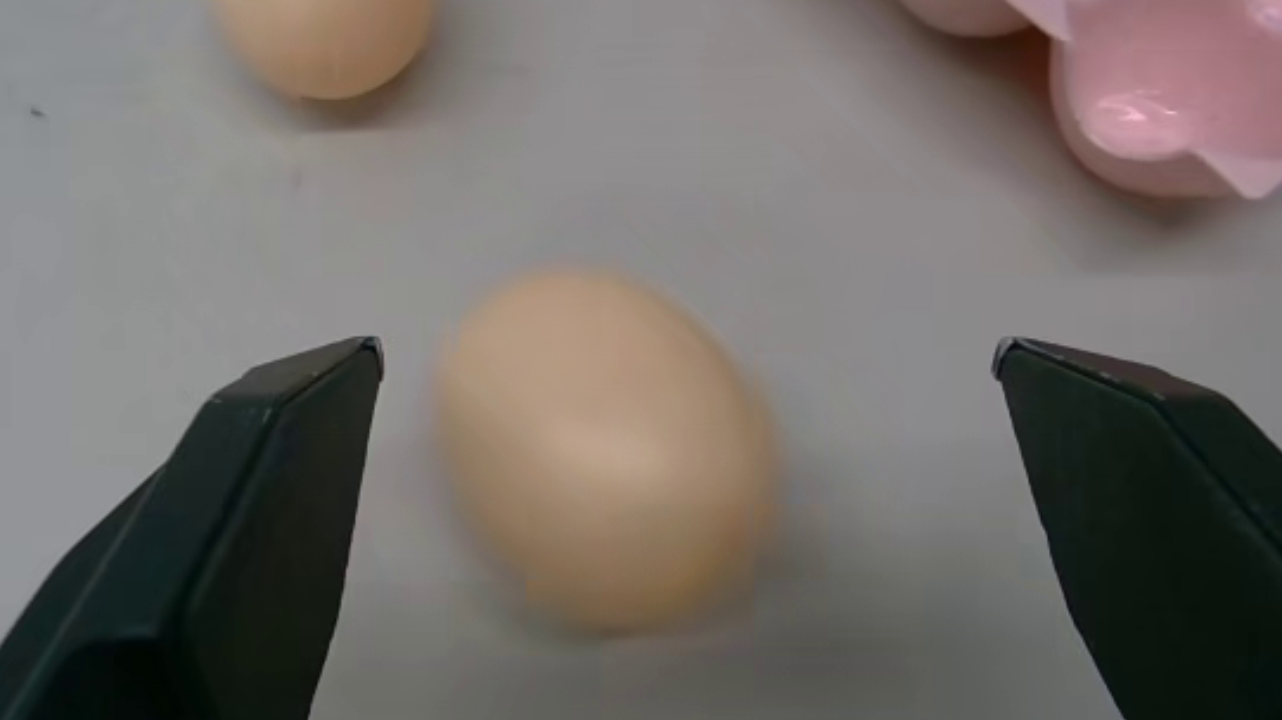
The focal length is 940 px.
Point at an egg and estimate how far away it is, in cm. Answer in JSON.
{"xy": [610, 444], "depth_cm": 10.2}
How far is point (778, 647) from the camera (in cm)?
11.2
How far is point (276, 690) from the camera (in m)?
0.071
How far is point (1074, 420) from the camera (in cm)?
8.8
